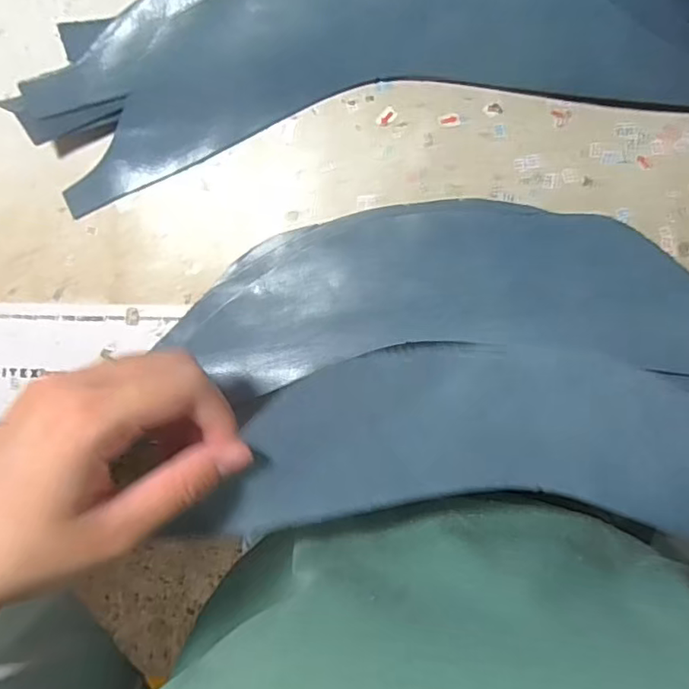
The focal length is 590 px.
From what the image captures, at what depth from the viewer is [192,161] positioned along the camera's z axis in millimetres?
307

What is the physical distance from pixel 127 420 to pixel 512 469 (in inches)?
6.09

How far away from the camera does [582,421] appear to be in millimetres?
242

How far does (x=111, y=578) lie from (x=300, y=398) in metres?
1.234

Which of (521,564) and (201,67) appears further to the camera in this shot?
(201,67)

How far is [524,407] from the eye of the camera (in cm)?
24.7

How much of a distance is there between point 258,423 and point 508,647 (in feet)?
0.392

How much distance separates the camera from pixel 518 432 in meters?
0.248

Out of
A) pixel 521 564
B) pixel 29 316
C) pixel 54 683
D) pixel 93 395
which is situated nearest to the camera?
pixel 93 395

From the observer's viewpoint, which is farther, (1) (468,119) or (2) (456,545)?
(1) (468,119)

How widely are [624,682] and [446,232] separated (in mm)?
182

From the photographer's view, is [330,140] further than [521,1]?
Yes

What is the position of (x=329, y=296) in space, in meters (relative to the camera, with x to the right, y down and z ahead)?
(-0.007, -0.024, 0.280)

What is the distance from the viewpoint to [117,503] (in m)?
0.213

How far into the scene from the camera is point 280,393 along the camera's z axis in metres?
0.243

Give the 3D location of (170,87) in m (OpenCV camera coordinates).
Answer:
(-0.087, -0.130, 0.290)

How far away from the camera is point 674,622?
0.645 feet

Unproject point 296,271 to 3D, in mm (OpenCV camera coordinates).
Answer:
(-23, -36, 283)

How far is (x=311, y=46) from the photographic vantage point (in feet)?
0.919

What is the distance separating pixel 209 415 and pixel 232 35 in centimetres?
18.4

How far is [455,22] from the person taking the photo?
0.265 m

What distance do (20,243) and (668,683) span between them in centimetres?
34.5

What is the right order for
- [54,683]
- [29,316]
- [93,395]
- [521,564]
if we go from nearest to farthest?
[93,395] < [521,564] < [54,683] < [29,316]
